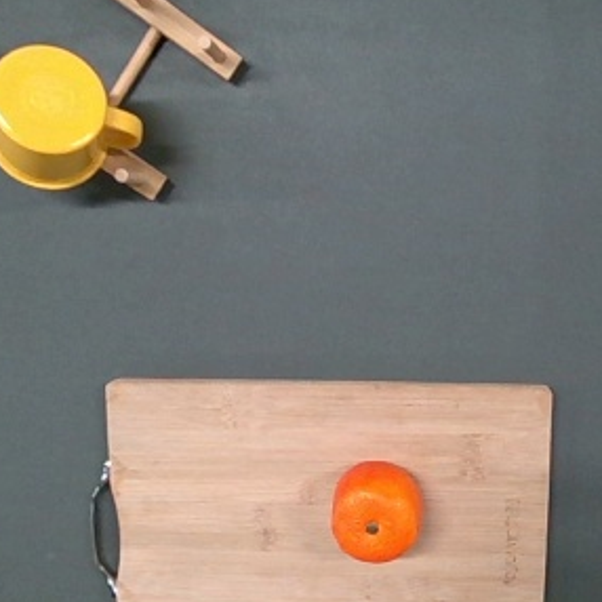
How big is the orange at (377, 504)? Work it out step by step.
True size ≈ 7.0 cm
Opposite edges: (377, 462), (377, 560)
Size in pixels = 560 - 462 = 98 px
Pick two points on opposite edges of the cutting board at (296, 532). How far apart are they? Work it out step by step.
True size ≈ 32.3 cm
Opposite edges: (120, 529), (545, 537)
Size in pixels = √((545 - 120)² + (537 - 529)²) = 425 px
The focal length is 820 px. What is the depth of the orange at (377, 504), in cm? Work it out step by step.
Depth = focal length × true size / size in pixels = 820 × 7.0 / 98 = 58.6 cm
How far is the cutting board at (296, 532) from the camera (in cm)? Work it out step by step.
Depth = focal length × true size / size in pixels = 820 × 32.3 / 425 = 62.3 cm
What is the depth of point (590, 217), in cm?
58.9
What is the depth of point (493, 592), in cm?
62.4
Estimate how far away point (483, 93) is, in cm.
57.7
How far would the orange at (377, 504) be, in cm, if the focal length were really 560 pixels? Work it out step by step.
Depth = focal length × true size / size in pixels = 560 × 7.0 / 98 = 40.0 cm
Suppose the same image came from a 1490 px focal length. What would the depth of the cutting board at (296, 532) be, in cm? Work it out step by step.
Depth = focal length × true size / size in pixels = 1490 × 32.3 / 425 = 113.2 cm
